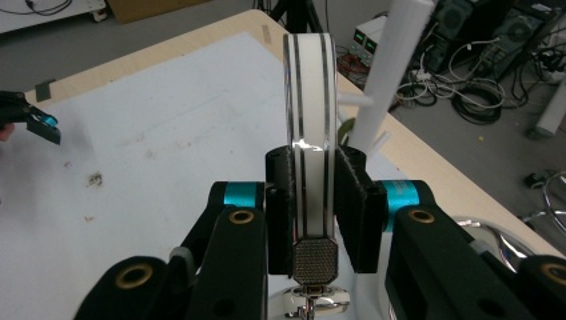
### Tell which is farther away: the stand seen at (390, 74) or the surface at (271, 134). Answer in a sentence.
The surface at (271, 134) is deeper.

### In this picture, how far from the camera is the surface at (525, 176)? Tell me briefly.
Roughly 1142 mm from the viewpoint.

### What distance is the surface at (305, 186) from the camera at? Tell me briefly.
99 mm or so.

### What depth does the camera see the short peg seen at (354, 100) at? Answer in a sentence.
The depth is 183 mm.

